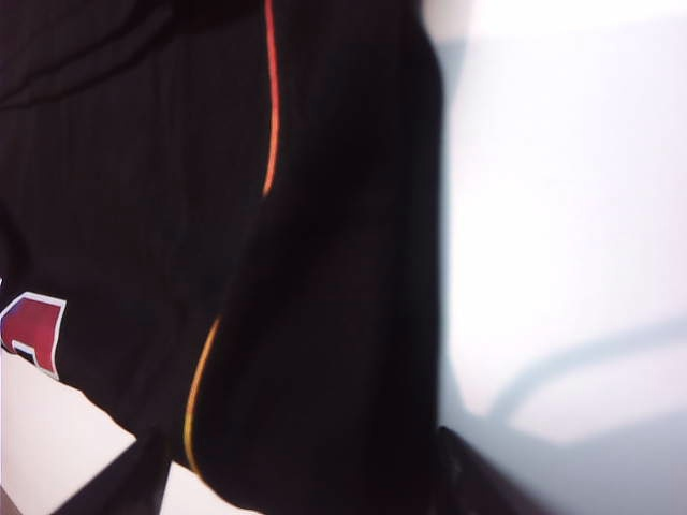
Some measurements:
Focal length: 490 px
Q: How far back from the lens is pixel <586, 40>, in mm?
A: 85 millimetres
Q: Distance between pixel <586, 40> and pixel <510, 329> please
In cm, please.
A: 5.4 centimetres
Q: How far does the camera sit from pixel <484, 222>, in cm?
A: 9.9 centimetres
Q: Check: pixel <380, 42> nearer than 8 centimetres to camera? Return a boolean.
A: False
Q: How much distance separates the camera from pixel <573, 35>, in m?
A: 0.086 metres
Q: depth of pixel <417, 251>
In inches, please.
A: 4.3 inches
